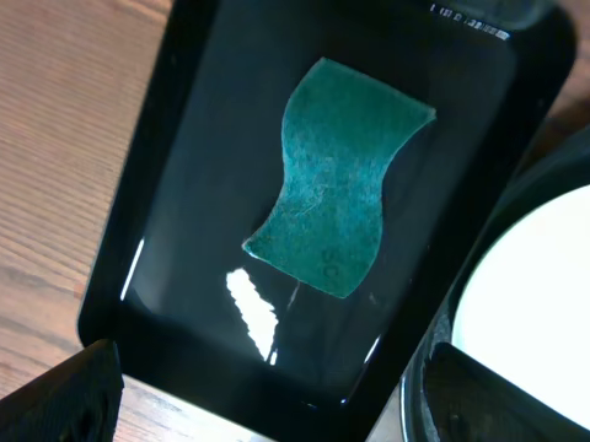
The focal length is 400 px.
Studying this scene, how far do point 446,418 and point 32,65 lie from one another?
29.3 cm

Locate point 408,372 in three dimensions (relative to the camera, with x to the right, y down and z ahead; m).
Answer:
(0.070, 0.095, 0.252)

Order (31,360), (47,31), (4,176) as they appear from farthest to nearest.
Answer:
(31,360)
(4,176)
(47,31)

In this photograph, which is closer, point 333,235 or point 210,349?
point 333,235

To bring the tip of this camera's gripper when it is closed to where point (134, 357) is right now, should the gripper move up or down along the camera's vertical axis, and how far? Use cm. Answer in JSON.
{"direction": "down", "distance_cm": 5.3}

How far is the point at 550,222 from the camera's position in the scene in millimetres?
231

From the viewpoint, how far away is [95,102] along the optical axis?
24.7 cm

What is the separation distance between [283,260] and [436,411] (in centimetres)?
14.4

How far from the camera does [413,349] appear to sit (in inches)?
8.97

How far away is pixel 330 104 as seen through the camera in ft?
0.68

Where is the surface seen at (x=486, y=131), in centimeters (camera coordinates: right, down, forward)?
(10.9, -5.1, 23.3)

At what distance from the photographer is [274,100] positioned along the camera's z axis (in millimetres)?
239

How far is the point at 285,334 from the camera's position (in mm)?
269

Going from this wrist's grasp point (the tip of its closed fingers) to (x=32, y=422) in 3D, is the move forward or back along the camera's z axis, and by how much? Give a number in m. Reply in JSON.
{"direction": "back", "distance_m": 0.033}

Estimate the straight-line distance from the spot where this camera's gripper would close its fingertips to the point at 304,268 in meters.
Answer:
0.13

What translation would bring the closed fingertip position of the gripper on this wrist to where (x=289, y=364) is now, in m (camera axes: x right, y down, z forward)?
(0.002, 0.064, 0.179)

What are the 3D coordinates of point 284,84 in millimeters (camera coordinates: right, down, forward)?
(-6, -81, 236)

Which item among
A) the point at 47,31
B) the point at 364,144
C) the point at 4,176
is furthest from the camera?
the point at 4,176

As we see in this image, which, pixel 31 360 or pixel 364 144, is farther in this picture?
pixel 31 360

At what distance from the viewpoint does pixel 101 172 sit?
25.6 centimetres

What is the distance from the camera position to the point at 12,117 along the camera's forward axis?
253mm

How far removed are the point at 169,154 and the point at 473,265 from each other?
0.19 meters

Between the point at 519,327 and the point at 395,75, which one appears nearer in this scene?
the point at 395,75

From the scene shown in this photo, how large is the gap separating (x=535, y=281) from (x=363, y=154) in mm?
136

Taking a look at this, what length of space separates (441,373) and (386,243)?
0.554 ft

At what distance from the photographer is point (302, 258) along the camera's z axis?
226 millimetres

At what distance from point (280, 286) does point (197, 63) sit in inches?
5.84
